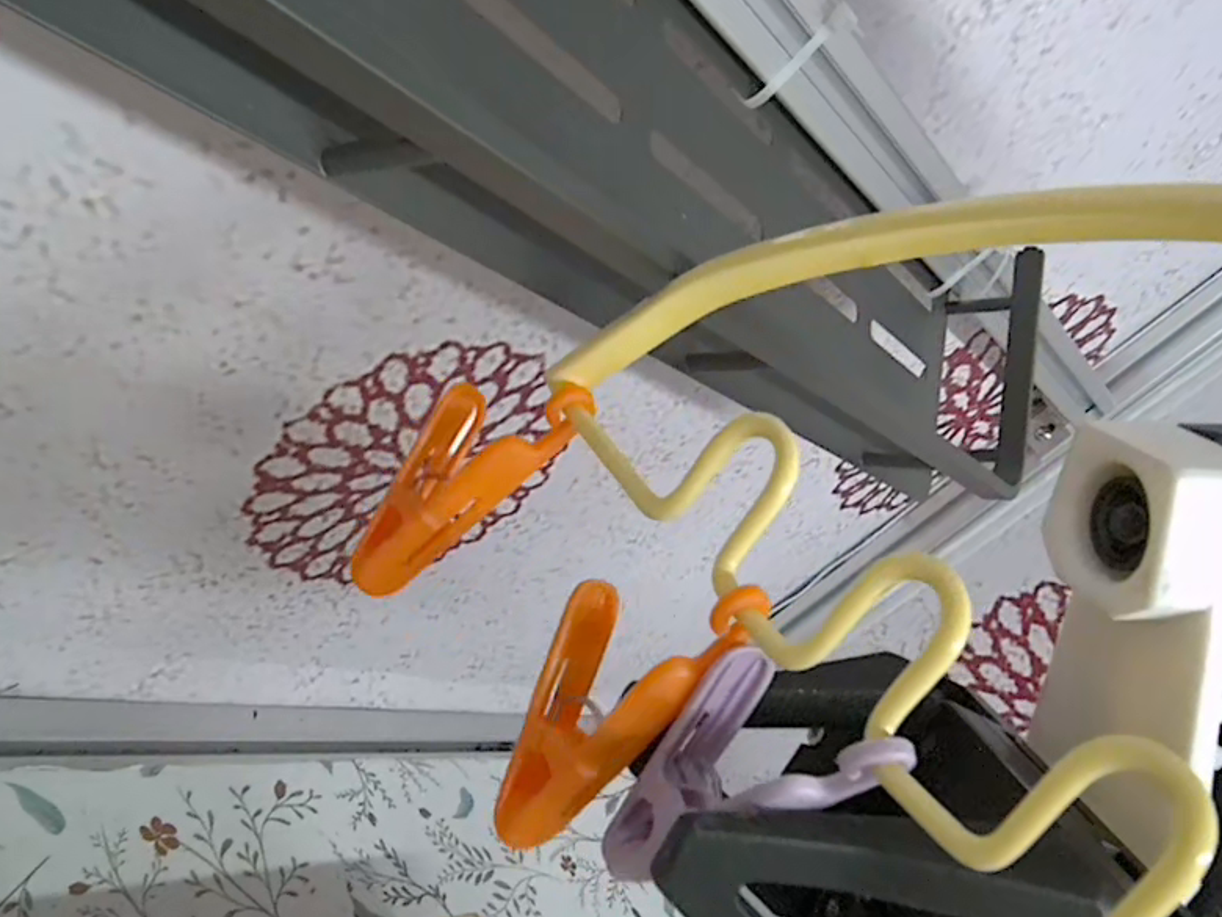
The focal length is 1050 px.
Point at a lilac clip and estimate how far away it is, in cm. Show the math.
Location: (679, 782)
Opposite edges: (624, 879), (764, 654)
Apparent span = √((764 − 624)² + (879 − 654)²) = 265 px
True span ≈ 4.7 cm
Depth = focal length × true span ÷ apparent span = 1050 × 4.7 ÷ 265 = 18.6 cm
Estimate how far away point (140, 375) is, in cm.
38.8
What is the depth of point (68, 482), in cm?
41.5
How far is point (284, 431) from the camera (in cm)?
44.5
